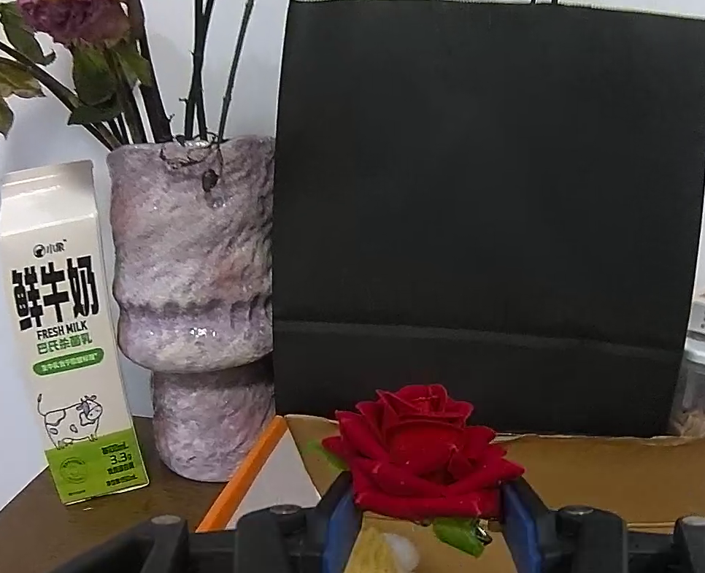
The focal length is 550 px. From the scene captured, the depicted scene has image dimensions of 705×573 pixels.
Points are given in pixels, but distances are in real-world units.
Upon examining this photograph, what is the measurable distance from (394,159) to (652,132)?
14.7cm

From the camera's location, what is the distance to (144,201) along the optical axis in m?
0.321

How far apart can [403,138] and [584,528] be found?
0.251 m

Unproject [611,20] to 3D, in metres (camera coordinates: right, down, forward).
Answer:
(0.138, -0.155, 0.256)

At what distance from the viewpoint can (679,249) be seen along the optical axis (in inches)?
10.62

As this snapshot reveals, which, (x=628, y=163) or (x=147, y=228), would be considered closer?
(x=628, y=163)

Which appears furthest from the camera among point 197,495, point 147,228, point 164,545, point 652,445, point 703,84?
point 197,495

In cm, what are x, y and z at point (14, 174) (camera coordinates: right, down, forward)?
(-23.6, -8.3, 32.0)

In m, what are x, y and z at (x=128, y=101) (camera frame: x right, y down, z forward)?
(-0.148, -0.122, 0.320)

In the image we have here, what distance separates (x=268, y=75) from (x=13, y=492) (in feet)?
2.038

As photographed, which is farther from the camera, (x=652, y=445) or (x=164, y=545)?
(x=652, y=445)

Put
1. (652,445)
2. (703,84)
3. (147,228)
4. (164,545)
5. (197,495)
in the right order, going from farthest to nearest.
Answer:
1. (197,495)
2. (147,228)
3. (652,445)
4. (703,84)
5. (164,545)

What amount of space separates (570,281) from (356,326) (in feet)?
0.424

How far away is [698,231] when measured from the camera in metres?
0.263

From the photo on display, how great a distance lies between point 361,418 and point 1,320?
0.564 meters

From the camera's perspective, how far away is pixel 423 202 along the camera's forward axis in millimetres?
306

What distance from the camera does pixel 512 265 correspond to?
30.1cm

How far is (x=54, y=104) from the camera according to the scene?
464 mm

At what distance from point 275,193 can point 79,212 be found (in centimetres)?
13.3

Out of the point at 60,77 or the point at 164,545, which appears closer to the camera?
the point at 164,545

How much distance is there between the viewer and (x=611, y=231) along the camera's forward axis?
11.07 inches

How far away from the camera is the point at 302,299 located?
13.08 inches

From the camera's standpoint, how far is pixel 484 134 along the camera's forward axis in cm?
29.1
